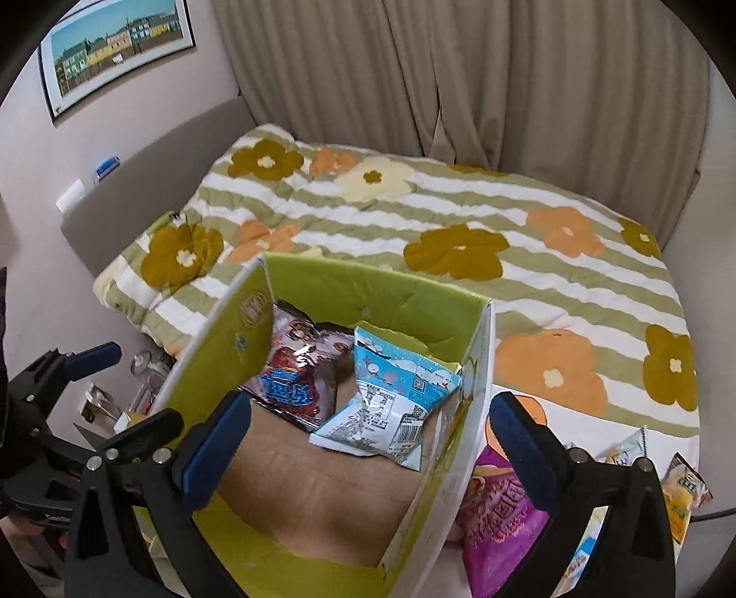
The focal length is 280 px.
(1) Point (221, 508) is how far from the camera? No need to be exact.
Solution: Approx. 23 centimeters.
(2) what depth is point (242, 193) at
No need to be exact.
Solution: Approx. 85 centimeters.
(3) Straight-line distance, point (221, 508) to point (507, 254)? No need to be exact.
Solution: Approx. 78 centimeters.
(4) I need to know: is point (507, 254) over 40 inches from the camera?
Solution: No.
